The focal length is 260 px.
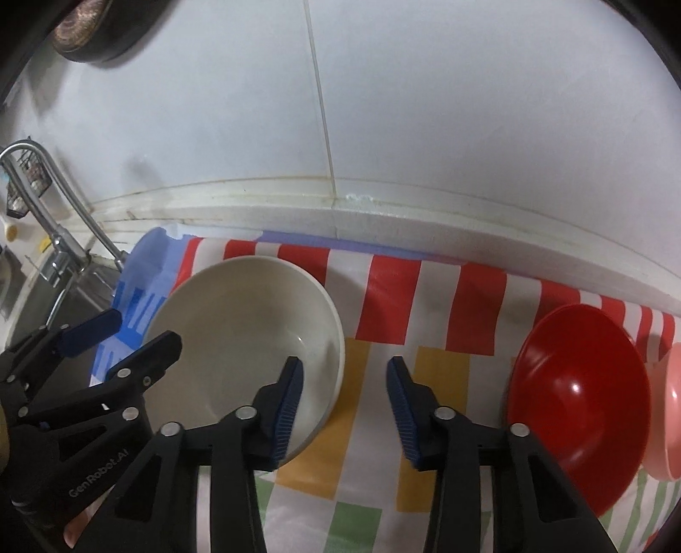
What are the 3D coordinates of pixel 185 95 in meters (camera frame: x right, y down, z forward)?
(-0.126, -0.157, 0.134)

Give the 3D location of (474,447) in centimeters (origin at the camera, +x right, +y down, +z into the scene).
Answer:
(3.8, 4.5, 6.0)

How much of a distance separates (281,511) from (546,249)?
26.1cm

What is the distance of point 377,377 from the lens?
0.16m

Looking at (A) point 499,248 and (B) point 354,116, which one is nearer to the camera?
(B) point 354,116

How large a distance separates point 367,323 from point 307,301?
0.05 meters

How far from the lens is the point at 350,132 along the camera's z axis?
150 millimetres

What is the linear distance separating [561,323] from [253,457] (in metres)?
0.15

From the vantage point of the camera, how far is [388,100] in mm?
125

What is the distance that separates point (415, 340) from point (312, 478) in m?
0.11

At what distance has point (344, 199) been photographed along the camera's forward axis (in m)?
0.20

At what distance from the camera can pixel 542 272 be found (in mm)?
169

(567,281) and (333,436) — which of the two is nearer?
(333,436)

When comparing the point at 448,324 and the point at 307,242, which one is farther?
the point at 307,242

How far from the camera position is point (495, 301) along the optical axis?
168 mm

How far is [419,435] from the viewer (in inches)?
2.83

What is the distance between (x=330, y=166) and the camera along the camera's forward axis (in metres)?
0.18
